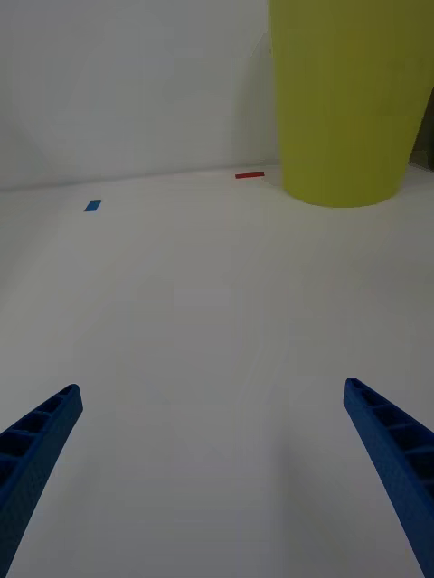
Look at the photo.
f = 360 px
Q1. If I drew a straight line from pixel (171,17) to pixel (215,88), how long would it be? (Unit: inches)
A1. About 4.1 inches.

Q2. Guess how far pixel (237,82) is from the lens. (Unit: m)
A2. I'd estimate 0.516 metres.

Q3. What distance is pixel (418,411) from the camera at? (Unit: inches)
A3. Roughly 8.0 inches from the viewpoint.

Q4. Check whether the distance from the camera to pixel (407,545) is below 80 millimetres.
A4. No.

